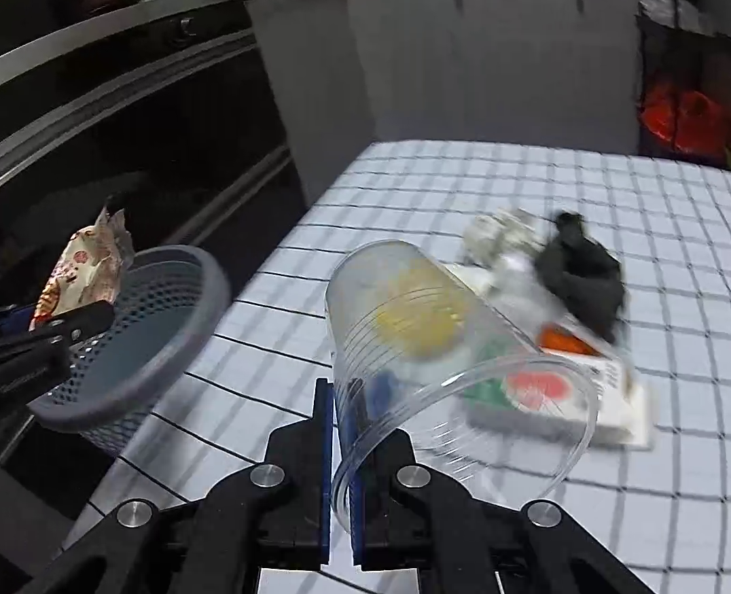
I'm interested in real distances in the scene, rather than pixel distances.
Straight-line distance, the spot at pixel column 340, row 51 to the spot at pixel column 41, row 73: 91.0 cm.
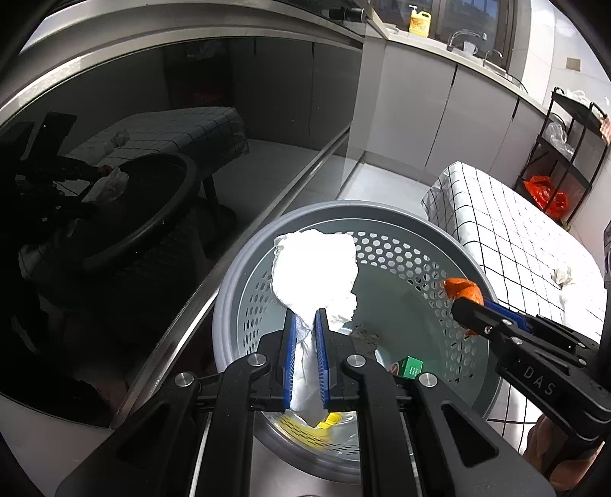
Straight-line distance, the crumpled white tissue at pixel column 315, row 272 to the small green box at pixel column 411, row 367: 23.8 cm.
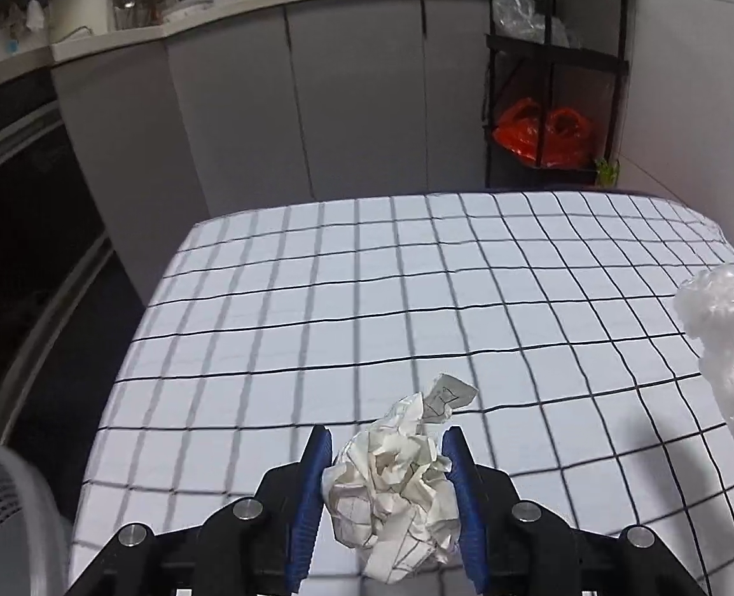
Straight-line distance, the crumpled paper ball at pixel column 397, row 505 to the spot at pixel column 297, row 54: 109.6 cm.
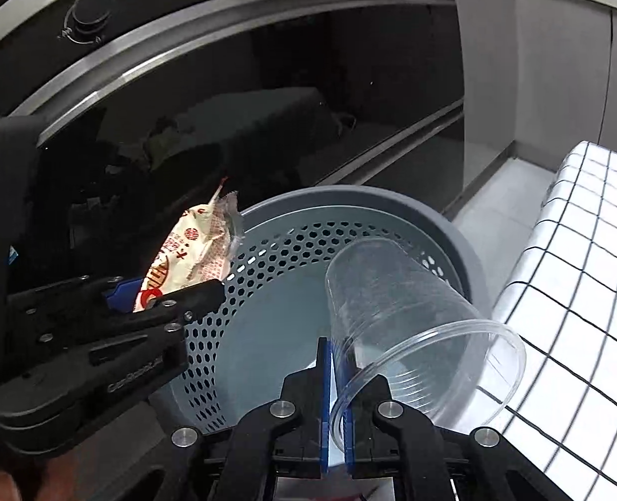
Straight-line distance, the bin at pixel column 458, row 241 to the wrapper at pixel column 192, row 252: 18.1 cm.
